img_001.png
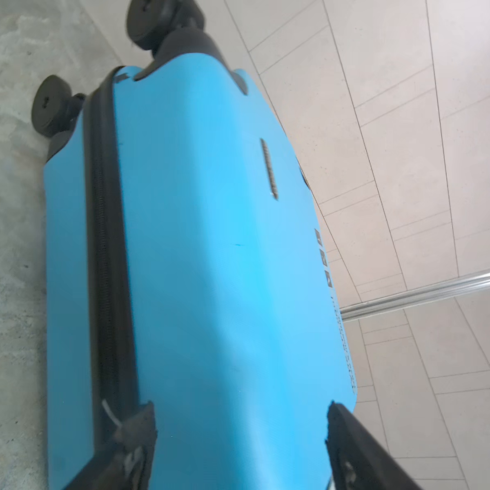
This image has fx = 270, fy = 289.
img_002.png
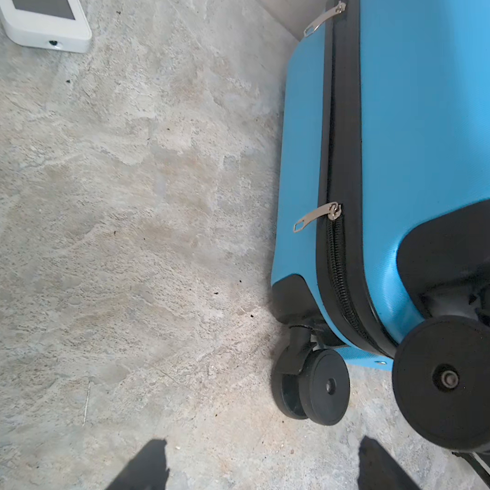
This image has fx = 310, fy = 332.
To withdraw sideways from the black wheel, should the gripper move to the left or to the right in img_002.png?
left
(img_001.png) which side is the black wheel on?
left
